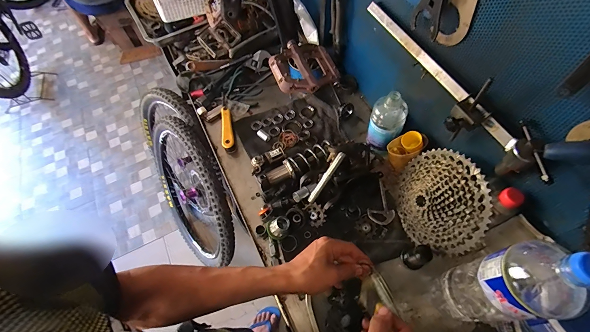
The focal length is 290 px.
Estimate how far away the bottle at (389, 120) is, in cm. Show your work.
Edge pixels: (397, 91), (377, 148)
Actual size ≈ 13.3 cm
Size in pixels = √((397 - 377)² + (148 - 91)²) = 60 px
Depth = focal length × actual size / size in pixels = 290 × 13.3 / 60 = 64.3 cm
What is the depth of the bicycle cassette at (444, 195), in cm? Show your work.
Edge pixels: (446, 149), (447, 254)
Actual size ≈ 19.7 cm
Size in pixels = √((447 - 446)² + (254 - 149)²) = 105 px
Depth = focal length × actual size / size in pixels = 290 × 19.7 / 105 = 54.4 cm
